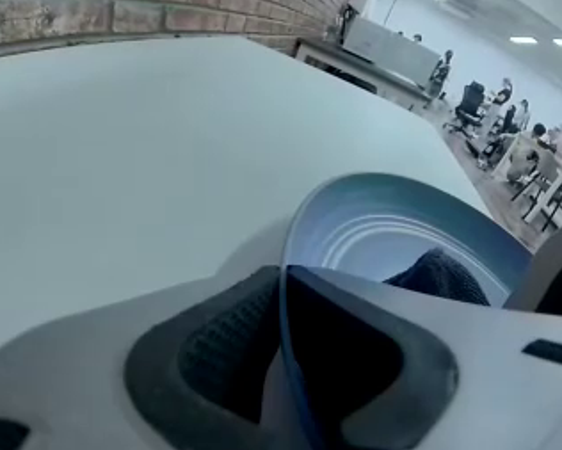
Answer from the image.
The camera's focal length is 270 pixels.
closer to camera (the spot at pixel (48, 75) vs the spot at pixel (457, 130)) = The spot at pixel (48, 75)
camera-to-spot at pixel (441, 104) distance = 3.56m
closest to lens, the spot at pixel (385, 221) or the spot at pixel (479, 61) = The spot at pixel (385, 221)
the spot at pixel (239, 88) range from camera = 0.35m
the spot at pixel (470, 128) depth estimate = 3.40m
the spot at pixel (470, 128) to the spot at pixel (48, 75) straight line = 4.62m
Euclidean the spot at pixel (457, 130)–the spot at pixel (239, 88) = 4.13m
